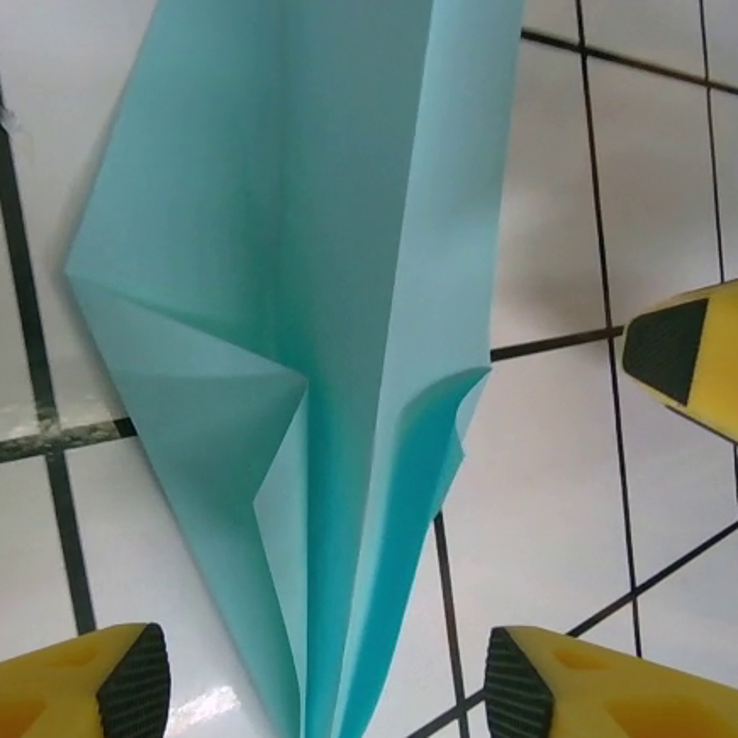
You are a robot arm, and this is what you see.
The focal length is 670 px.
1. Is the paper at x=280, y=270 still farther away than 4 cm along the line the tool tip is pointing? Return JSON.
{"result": true}
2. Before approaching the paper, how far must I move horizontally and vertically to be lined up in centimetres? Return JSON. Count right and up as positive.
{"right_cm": -1.0, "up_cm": 3.2}
